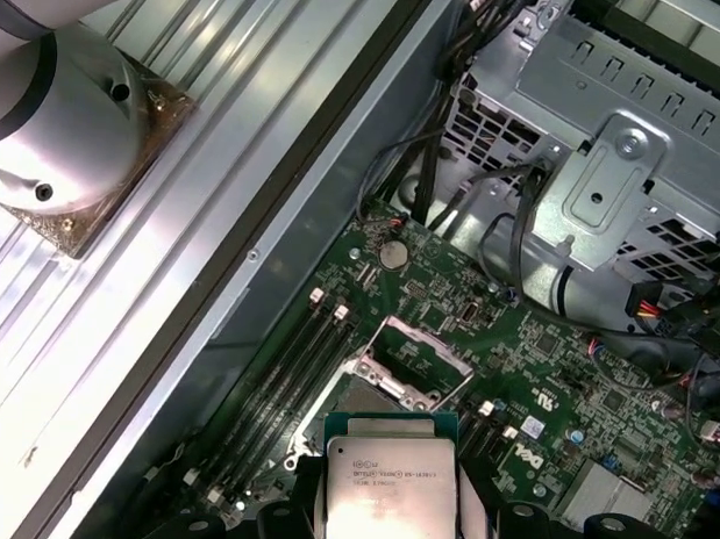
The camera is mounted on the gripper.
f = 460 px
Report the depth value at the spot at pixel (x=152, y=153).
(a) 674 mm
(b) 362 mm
(b)
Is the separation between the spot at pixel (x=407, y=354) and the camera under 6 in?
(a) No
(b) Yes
(a)
